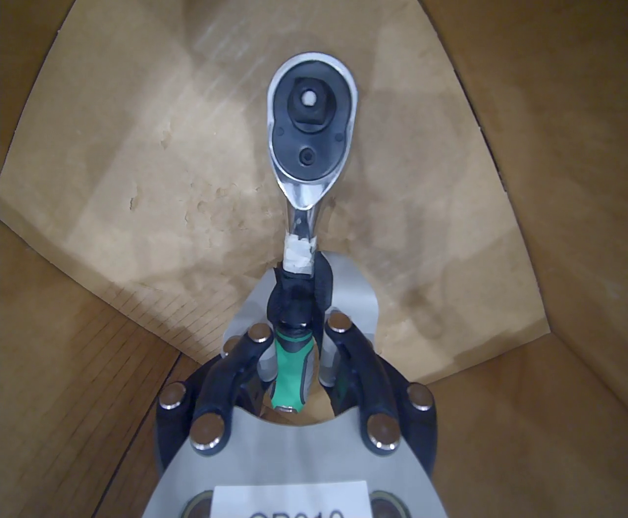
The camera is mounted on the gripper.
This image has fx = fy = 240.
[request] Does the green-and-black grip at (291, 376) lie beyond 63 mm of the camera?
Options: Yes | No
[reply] Yes
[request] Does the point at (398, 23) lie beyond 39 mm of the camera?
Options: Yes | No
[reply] Yes
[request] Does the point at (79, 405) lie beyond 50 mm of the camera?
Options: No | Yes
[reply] Yes
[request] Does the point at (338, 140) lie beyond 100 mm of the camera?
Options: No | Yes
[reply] No
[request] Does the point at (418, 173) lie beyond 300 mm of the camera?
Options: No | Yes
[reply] No
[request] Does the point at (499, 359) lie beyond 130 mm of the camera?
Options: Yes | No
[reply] Yes
